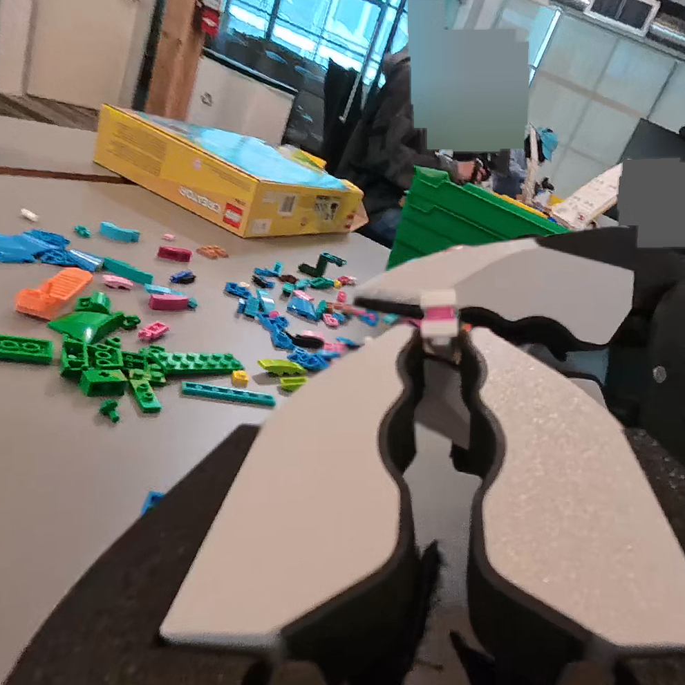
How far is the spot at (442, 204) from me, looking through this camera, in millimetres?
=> 581 millimeters
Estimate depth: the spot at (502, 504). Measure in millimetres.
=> 76 millimeters
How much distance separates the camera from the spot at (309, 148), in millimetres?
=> 5006 millimeters
